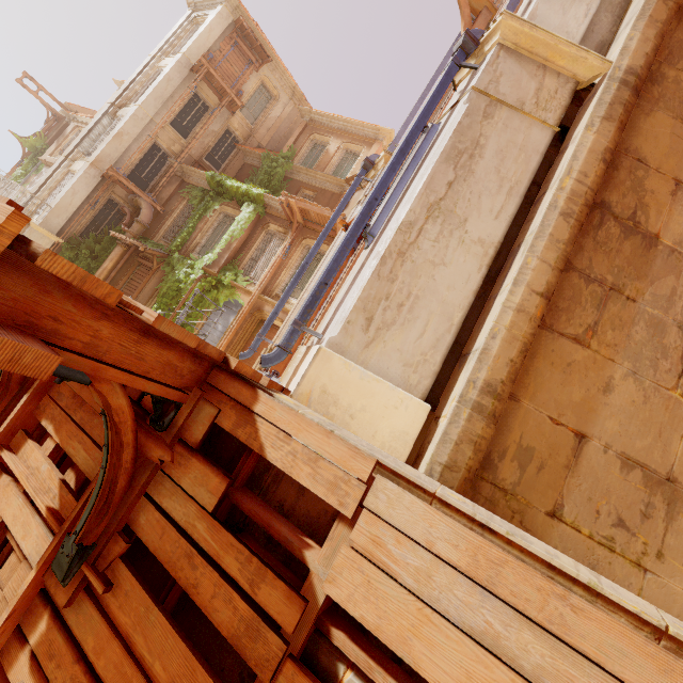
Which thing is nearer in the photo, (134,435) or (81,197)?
(134,435)

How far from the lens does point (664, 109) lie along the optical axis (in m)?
3.45

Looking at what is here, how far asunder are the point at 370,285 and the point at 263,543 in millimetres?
2172

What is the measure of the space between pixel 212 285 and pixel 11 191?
957 cm

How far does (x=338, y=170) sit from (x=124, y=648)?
21777mm

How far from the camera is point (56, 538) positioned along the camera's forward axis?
2.13 m

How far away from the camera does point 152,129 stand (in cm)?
1781

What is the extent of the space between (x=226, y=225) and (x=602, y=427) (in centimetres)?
1782

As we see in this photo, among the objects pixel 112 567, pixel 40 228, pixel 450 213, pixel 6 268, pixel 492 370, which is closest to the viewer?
pixel 6 268

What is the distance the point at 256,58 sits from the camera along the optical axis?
65.8ft

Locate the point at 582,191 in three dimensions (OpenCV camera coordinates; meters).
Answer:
(2.15, -1.34, 3.05)

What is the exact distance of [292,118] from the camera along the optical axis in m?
22.8

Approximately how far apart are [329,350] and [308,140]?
21.9m

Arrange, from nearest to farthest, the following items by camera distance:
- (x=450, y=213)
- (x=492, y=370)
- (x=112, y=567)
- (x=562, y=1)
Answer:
(x=112, y=567), (x=492, y=370), (x=450, y=213), (x=562, y=1)

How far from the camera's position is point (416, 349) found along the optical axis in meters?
3.03

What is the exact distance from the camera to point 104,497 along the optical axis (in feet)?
6.80

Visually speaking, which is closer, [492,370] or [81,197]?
[492,370]

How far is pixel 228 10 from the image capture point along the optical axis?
62.1ft

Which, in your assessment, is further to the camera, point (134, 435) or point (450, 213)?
point (450, 213)

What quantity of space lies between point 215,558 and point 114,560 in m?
0.71

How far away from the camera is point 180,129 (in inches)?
750

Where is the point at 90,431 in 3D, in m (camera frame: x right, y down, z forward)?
(-1.85, 0.67, 2.52)

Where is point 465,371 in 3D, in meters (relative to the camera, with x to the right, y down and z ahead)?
(1.07, 0.26, 2.94)
